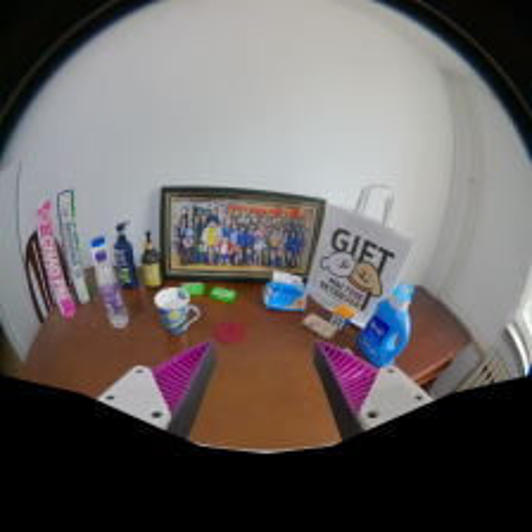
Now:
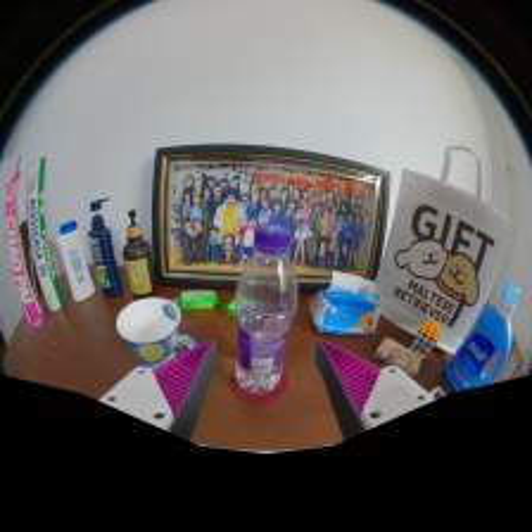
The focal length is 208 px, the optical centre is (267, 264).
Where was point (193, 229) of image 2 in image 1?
[188, 242]
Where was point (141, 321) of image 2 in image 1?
[165, 301]
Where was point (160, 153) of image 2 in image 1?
[164, 190]
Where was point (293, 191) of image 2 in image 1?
[253, 217]
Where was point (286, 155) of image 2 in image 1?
[249, 193]
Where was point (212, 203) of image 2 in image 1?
[200, 225]
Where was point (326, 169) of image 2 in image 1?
[277, 201]
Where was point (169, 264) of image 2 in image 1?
[171, 265]
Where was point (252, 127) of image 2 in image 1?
[227, 169]
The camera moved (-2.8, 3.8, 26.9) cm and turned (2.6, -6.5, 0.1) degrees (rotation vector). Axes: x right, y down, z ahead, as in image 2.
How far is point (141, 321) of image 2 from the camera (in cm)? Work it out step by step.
In image 1: (165, 301)
Lens distortion: too large to triangulate
Depth by eye ≈ 25.7 cm
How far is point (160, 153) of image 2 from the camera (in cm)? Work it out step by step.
In image 1: (164, 190)
Lens distortion: too large to triangulate
Depth by eye ≈ 38.6 cm
